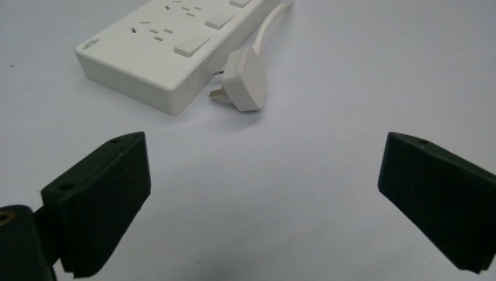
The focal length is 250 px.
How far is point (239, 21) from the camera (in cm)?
22.0
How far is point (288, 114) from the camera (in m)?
0.190
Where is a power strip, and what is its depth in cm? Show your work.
Pixel: (158, 47)
Edge pixels: (77, 57), (260, 57)
Apparent span = 260 - 77 = 183 px
Physical span ≈ 13.2 cm
Depth = focal length · physical span / apparent span = 250 · 13.2 / 183 = 18.0 cm
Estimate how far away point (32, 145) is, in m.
0.158
